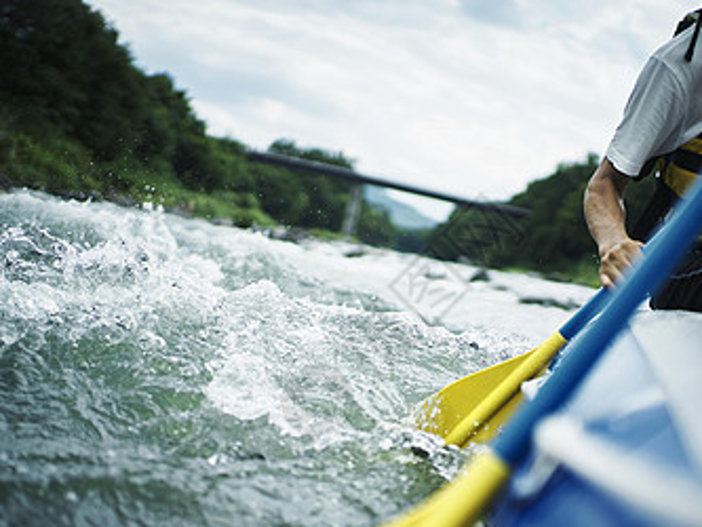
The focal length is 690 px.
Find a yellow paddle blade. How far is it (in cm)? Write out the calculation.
Location: (485, 397)
Edge pixels: (426, 431), (566, 342)
Size in pixels = sqrt((566 - 426)**2 + (431 - 342)**2) = 166 px
Real size ~ 41.8 cm
Distance = focal length * real size / size in pixels = 690 * 41.8 / 166 = 173.7 cm
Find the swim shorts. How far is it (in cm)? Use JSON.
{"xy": [698, 281], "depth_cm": 153.0}
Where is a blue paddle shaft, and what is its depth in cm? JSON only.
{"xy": [671, 239], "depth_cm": 89.7}
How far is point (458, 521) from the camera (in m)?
0.846
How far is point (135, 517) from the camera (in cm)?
119.8
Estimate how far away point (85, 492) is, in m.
1.228
